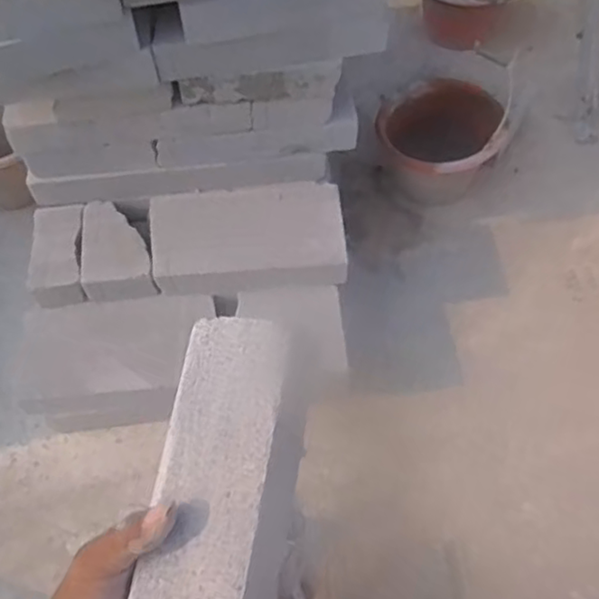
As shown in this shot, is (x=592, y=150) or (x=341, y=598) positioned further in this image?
(x=592, y=150)

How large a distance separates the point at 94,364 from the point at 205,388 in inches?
40.79

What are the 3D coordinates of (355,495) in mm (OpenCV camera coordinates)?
(104, 368, 1290)

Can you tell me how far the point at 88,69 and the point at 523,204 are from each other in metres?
1.083

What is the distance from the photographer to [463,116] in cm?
150.5

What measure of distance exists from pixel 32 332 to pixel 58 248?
0.585 feet

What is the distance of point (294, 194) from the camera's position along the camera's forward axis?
4.510 feet

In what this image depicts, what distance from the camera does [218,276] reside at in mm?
1331

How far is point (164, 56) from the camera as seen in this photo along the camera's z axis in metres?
1.109

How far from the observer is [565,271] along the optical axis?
1585 millimetres

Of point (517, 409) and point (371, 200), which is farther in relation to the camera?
point (371, 200)

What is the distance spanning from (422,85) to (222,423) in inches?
54.25

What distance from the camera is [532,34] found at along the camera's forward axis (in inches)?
74.52

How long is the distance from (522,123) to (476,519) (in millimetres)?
1039

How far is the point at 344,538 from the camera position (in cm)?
125.7

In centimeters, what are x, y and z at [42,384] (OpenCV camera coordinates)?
(-52.6, 17.3, 136.0)

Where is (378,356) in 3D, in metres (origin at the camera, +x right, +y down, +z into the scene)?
(0.165, 0.120, 1.451)

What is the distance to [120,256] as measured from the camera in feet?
4.305

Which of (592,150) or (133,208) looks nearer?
(133,208)

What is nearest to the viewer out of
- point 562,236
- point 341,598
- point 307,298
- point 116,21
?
point 116,21

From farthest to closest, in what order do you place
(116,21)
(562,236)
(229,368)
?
(562,236) > (116,21) > (229,368)

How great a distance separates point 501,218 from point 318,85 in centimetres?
67.0

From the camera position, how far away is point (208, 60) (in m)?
1.121
